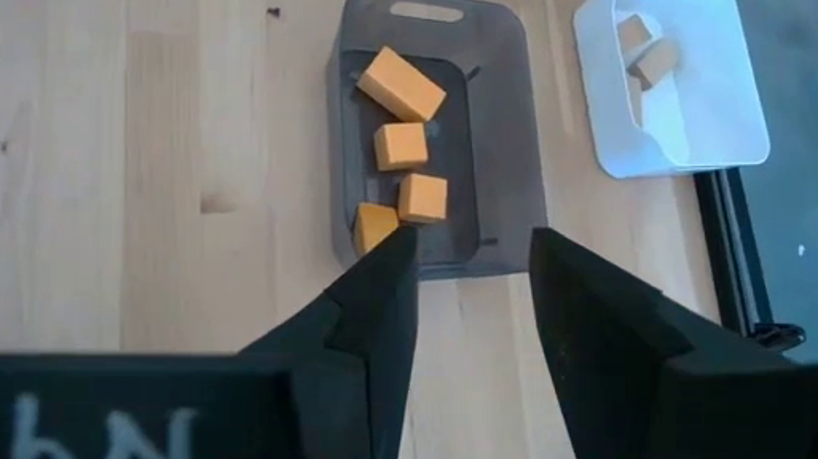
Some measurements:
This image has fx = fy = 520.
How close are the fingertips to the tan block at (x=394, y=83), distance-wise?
Roughly 29 centimeters.
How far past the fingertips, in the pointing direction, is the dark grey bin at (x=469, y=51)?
Roughly 34 centimeters.
